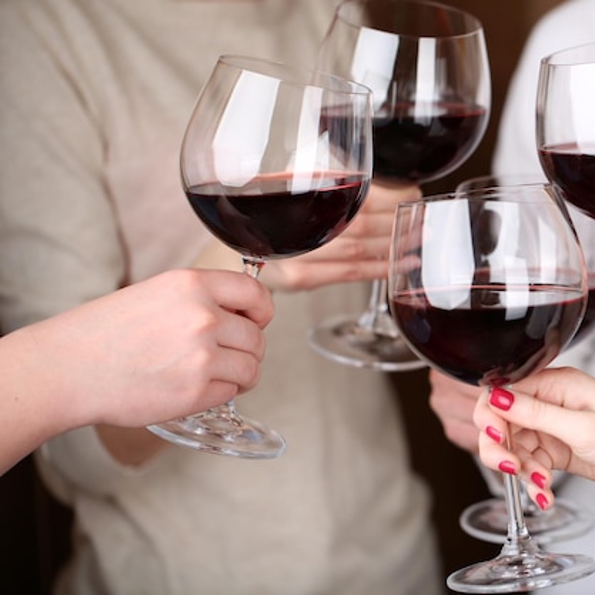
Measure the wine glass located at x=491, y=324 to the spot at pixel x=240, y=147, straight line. 7.0 inches
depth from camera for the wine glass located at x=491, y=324 32.4 inches
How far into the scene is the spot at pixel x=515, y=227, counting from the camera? 32.1 inches
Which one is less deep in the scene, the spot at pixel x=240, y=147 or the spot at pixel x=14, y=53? the spot at pixel x=240, y=147
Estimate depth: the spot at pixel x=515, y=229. 32.1 inches
